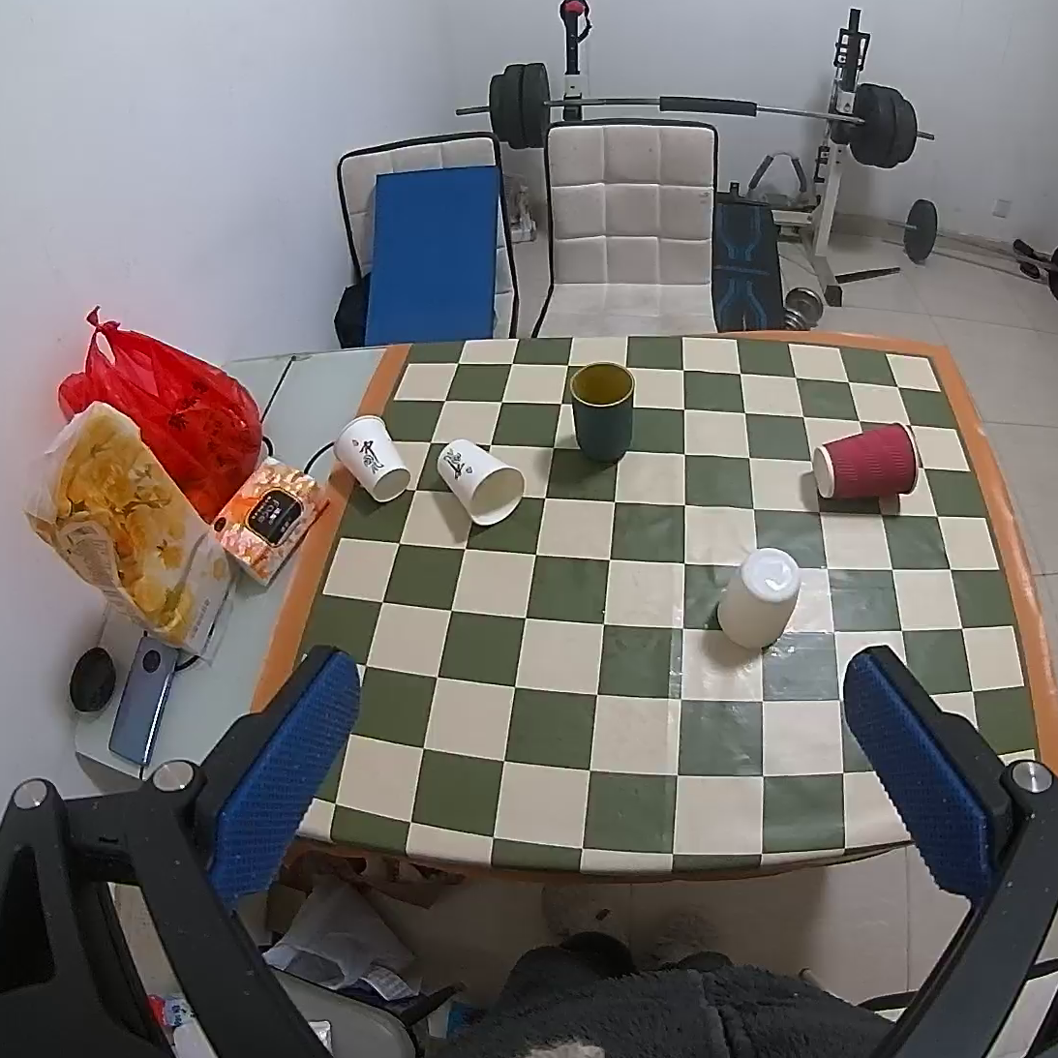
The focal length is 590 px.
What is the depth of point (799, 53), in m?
1.803
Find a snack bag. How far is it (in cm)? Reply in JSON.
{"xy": [107, 506], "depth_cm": 41.9}
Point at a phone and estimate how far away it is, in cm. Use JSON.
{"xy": [139, 712], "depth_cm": 50.7}
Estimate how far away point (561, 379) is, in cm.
81.5
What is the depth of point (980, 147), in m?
2.001
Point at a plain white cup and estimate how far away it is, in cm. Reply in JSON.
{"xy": [758, 603], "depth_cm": 51.6}
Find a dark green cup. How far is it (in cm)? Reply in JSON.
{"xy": [602, 389], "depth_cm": 68.9}
